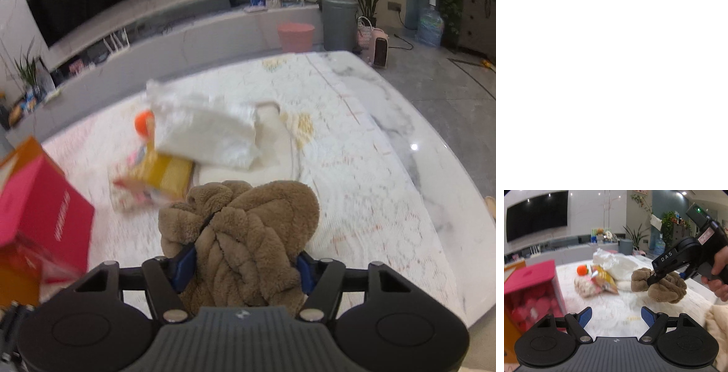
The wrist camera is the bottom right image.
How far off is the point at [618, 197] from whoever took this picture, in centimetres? About 153.2 centimetres from the camera.
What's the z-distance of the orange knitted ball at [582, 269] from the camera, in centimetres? 38.6 centimetres from the camera.
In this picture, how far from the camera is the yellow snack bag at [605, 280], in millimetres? It's about 288 millimetres away.
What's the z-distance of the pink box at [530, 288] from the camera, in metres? Close to 0.126 metres.
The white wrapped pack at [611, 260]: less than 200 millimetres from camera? nope
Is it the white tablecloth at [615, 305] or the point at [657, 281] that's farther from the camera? The white tablecloth at [615, 305].
